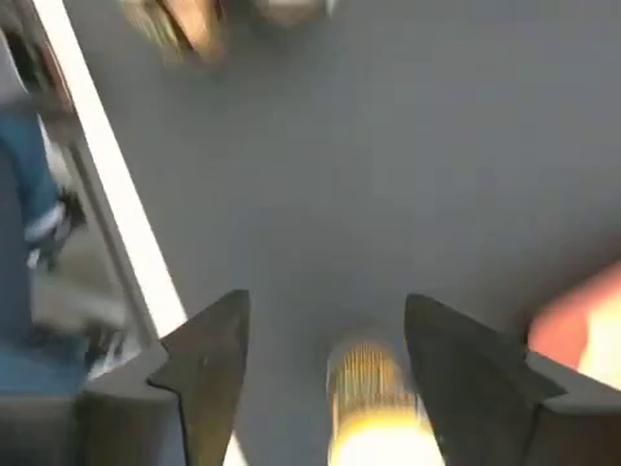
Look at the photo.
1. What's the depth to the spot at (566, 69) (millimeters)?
275 millimeters.
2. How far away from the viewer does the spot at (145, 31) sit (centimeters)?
27.2 centimeters.
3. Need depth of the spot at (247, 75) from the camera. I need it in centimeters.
27.4 centimeters.
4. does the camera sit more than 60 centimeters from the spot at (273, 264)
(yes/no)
No.
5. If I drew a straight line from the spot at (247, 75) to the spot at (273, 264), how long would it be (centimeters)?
12.6 centimeters.
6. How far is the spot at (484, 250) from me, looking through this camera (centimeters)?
28.0 centimeters.
